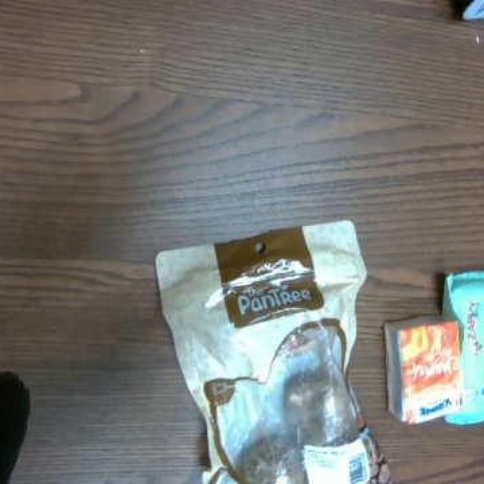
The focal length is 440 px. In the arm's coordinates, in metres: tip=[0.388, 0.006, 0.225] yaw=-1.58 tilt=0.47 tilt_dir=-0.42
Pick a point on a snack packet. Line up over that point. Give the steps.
Snack packet: at (257, 291)
Where the gripper would land: (187, 281)
Error right in the image ≈ 0.048 m
Error up in the image ≈ -0.007 m
Image right, in the arm's axes = (cos(yaw), sin(yaw)) = (cos(-1.58), sin(-1.58)) = (-0.009, -1.000)
Image up, in the arm's axes = (-sin(yaw), cos(yaw)) = (1.000, -0.009)
Move = error right * image right + error up * image up = 0.048 * (-0.009, -1.000) + (-0.007) * (1.000, -0.009) = (-0.007, -0.048) m
Target = tip + move = (0.388, 0.006) + (-0.007, -0.048) = (0.381, -0.042) m
Length of the move = sqrt((-0.007)^2 + (-0.048)^2) = 0.049 m
Lined up already (within 0.02 m)? 0.049 >= 0.02, so no
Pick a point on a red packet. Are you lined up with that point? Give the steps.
Red packet: at (421, 340)
Where the gripper would land: (187, 281)
Error right in the image ≈ 0.176 m
Error up in the image ≈ -0.046 m
Image right, in the arm's axes = (cos(yaw), sin(yaw)) = (cos(-1.58), sin(-1.58)) = (-0.009, -1.000)
Image up, in the arm's axes = (-sin(yaw), cos(yaw)) = (1.000, -0.009)
Move = error right * image right + error up * image up = 0.176 * (-0.009, -1.000) + (-0.046) * (1.000, -0.009) = (-0.048, -0.176) m
Target = tip + move = (0.388, 0.006) + (-0.048, -0.176) = (0.340, -0.170) m
Length of the move = sqrt((-0.048)^2 + (-0.176)^2) = 0.182 m
Lined up (within 0.02 m)? 0.182 >= 0.02, so no
